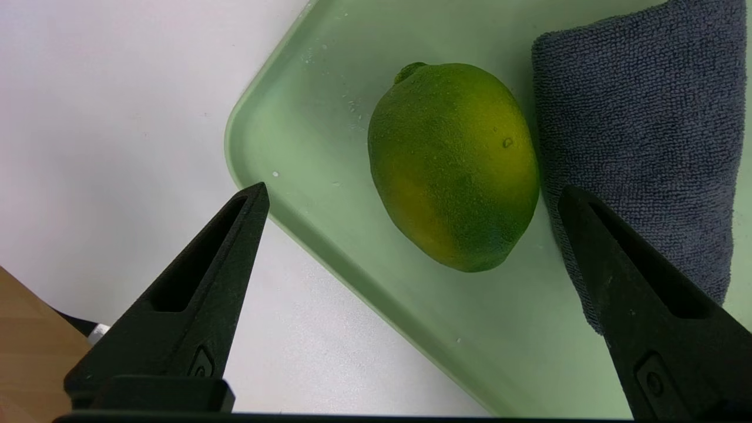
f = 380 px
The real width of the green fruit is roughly 0.06 m.
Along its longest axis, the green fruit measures 0.08 m.
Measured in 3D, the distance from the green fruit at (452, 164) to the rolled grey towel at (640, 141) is 0.07 m.
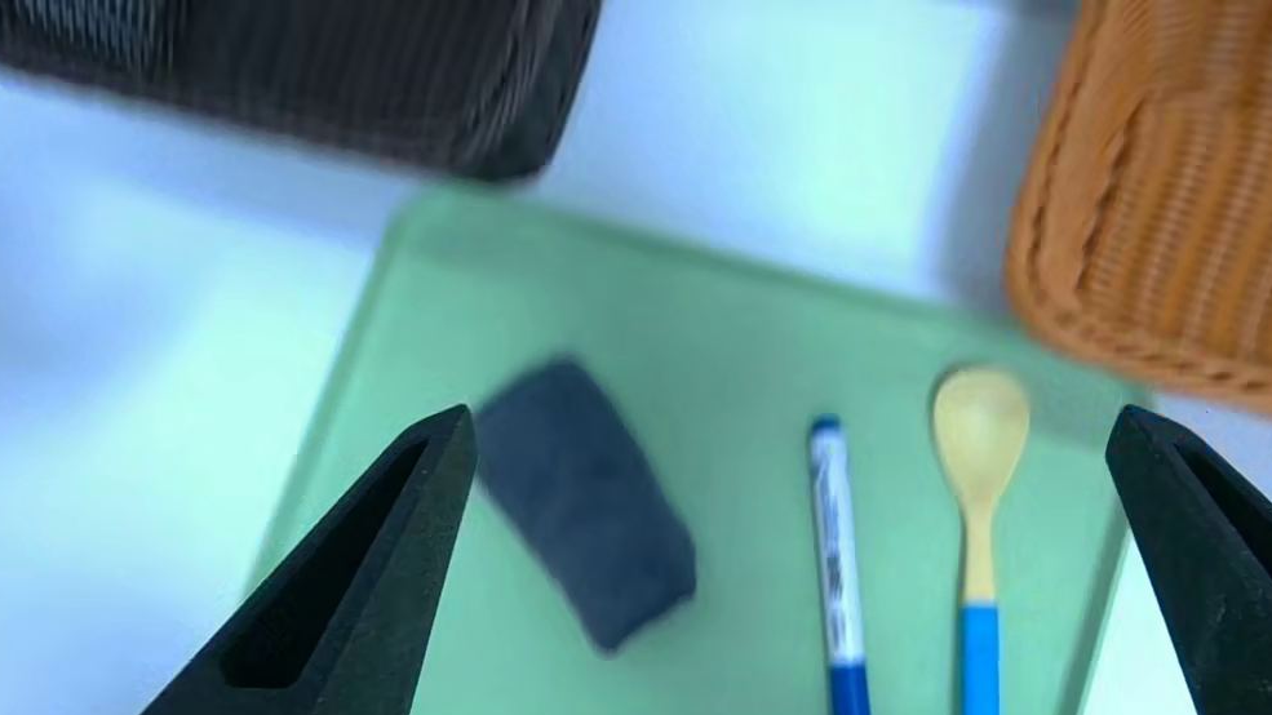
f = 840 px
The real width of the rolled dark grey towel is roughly 0.06 m.
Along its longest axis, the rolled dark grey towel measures 0.12 m.
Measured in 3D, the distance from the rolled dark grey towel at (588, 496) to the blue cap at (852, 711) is 0.14 m.
